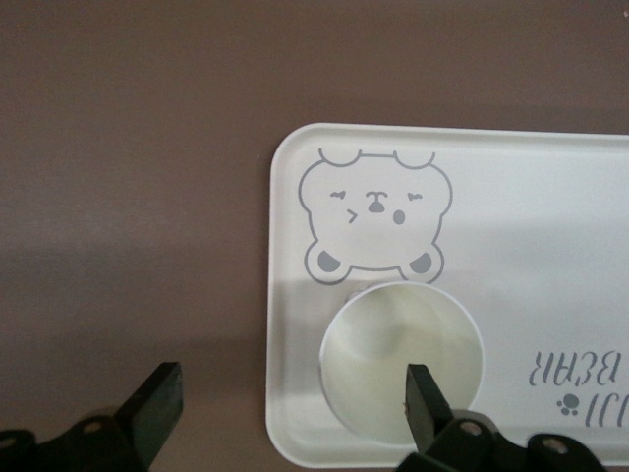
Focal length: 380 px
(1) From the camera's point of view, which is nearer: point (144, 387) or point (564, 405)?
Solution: Point (144, 387)
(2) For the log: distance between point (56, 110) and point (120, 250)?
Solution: Approximately 4.0 in
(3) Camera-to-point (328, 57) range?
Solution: Approximately 10.1 in
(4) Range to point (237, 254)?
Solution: Approximately 10.0 in
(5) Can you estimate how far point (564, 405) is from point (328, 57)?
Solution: Approximately 11.4 in
